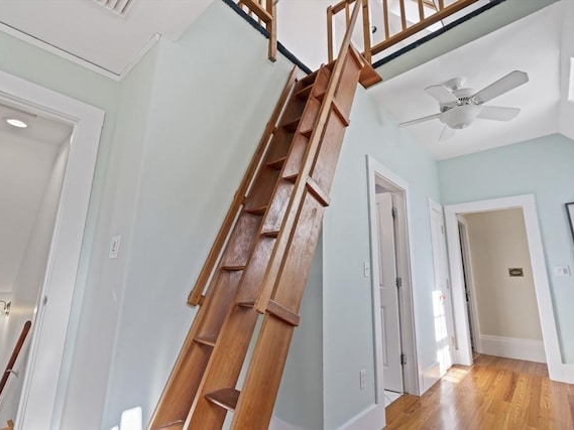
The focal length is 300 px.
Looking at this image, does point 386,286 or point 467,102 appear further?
point 386,286

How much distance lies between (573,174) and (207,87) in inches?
163

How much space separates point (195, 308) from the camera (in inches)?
62.0

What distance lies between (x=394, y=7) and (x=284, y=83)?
382 centimetres

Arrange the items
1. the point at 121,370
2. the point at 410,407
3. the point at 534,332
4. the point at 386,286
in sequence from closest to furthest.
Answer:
the point at 121,370 → the point at 410,407 → the point at 386,286 → the point at 534,332

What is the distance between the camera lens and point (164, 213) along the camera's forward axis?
1.52 metres

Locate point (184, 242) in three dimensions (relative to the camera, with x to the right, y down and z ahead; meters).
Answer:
(-0.55, 0.14, 1.58)

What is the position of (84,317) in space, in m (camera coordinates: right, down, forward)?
(-1.08, 0.55, 1.59)

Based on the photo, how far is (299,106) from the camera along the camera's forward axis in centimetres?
227

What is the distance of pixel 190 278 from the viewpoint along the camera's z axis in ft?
5.18

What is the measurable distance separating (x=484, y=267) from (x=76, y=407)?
548 centimetres

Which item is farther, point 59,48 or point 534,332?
point 534,332

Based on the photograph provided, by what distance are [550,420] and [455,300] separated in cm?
176

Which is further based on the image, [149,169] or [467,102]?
[467,102]

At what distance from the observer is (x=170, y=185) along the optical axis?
156 cm

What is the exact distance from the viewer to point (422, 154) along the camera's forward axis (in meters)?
4.00

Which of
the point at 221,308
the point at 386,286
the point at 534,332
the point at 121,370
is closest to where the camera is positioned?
the point at 121,370

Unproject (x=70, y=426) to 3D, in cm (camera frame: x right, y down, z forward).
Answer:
(-104, 102, 143)

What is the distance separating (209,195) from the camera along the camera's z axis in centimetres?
172

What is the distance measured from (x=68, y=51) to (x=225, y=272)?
1.58 meters

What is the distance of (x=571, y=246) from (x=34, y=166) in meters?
5.58

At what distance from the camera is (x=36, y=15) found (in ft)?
4.97

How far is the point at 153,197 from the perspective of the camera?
1.49m
